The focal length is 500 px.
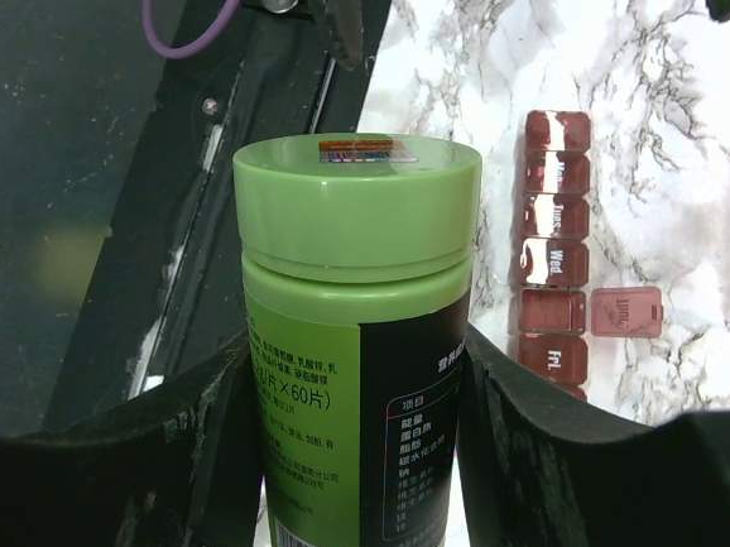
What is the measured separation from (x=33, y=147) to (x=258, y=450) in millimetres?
382

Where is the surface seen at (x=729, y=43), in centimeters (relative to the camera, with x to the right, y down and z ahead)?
(25.0, -15.7, 32.5)

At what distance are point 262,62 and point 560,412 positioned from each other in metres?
0.365

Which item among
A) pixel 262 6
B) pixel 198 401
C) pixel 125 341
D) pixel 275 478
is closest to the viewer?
pixel 198 401

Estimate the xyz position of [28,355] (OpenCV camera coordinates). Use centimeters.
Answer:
(-23.8, 5.8, 35.6)

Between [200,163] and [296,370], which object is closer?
[296,370]

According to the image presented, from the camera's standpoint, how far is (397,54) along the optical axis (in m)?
0.361

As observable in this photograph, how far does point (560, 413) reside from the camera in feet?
0.255

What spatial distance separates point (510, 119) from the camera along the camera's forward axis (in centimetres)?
33.8

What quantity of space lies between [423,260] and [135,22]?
0.419m

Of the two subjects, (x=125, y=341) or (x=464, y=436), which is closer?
(x=464, y=436)

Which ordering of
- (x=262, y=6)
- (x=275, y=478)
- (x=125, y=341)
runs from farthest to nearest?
(x=262, y=6)
(x=125, y=341)
(x=275, y=478)

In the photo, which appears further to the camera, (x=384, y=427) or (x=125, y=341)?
(x=125, y=341)

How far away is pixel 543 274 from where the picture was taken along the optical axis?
0.961 feet

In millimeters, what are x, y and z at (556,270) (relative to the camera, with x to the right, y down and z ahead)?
(114, -2, 292)

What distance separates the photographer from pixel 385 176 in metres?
0.078

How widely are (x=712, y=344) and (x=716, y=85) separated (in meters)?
0.174

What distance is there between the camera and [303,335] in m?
0.090

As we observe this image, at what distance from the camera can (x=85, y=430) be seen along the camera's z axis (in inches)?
2.89

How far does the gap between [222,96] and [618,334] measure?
0.315 metres

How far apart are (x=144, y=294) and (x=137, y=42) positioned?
20.5cm

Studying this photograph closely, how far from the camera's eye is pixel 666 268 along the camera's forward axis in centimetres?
30.4

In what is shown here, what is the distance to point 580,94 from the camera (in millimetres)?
334
